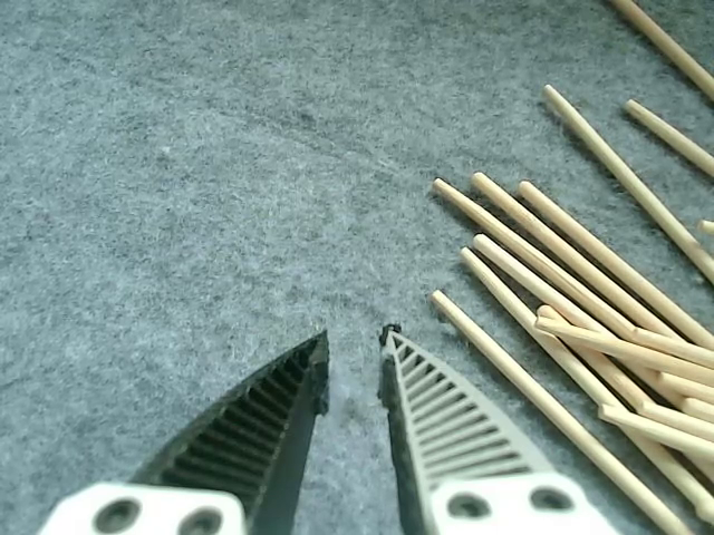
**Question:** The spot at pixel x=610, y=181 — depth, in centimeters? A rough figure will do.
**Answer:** 19

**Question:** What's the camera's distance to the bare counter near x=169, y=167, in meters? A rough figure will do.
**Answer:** 0.20

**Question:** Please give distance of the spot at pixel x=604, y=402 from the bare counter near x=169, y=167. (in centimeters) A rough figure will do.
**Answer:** 18

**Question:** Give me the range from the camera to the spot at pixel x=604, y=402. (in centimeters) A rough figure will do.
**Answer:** 15

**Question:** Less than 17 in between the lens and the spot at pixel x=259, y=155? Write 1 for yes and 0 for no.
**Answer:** 1

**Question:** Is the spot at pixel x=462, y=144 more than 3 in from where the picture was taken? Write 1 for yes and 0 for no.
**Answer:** 1

